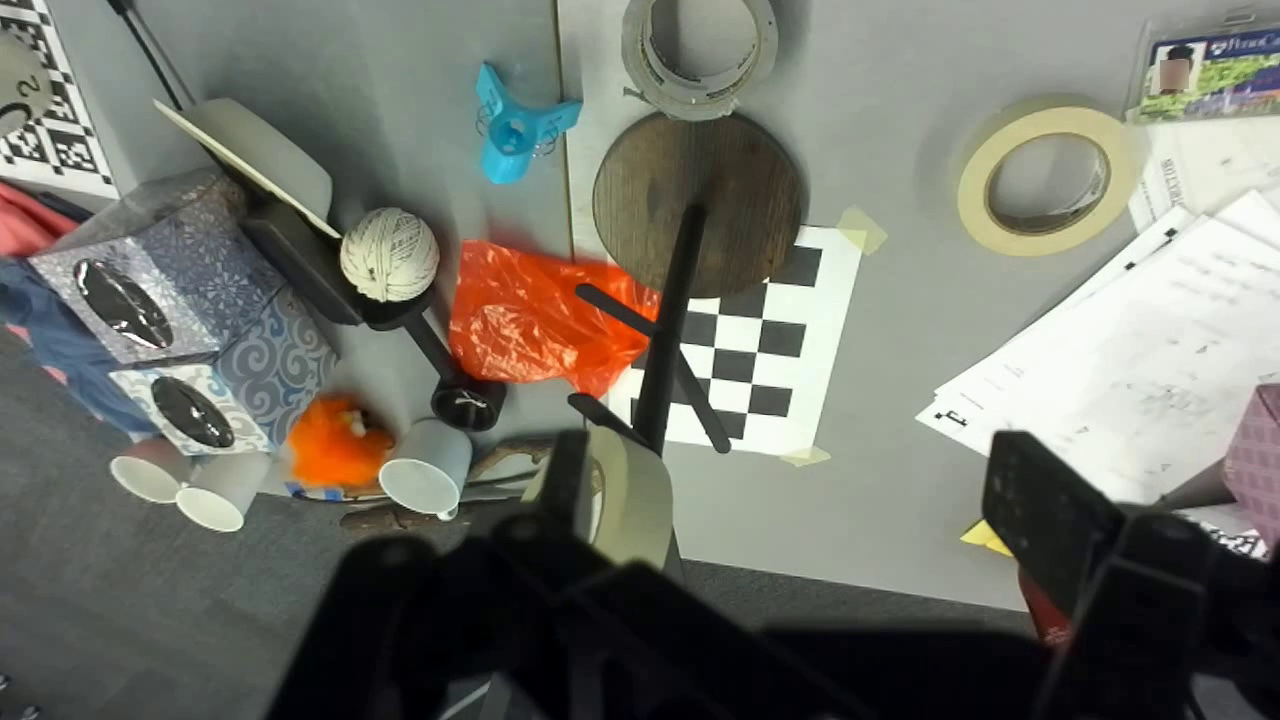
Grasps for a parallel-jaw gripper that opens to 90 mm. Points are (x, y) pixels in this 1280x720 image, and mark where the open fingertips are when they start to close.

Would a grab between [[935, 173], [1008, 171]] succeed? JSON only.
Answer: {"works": true}

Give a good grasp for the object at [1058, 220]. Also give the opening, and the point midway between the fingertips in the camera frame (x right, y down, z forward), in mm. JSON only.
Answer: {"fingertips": [[1074, 155], [1141, 121]], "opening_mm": 43, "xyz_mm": [327, -157, 516]}

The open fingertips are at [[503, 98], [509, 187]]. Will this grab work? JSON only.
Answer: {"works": true}

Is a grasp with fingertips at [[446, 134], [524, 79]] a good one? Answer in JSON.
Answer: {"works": false, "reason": "misses"}

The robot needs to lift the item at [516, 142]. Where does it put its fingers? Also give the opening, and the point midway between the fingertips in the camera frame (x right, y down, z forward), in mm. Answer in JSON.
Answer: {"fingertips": [[461, 138], [555, 172]], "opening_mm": 69, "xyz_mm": [-93, -144, 511]}

